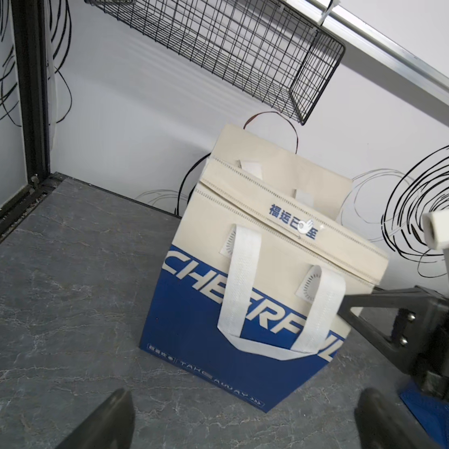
> find the forward offset of the bag at <263, 266> from the fingertips along the gripper's axis
Tell me briefly.
Roughly 6.1 inches.
> Along the approach axis only, how far from the fingertips to the white handle? Tell me briefly.
Looks like 6.2 inches.
> In the left-right direction, how far is the bag at <263, 266> from the fingers? Tell me briefly.
0.7 inches right to line up with the bag at <263, 266>.
> hand lined up w/ the white handle to within 0.41 inches? Yes or no?
no
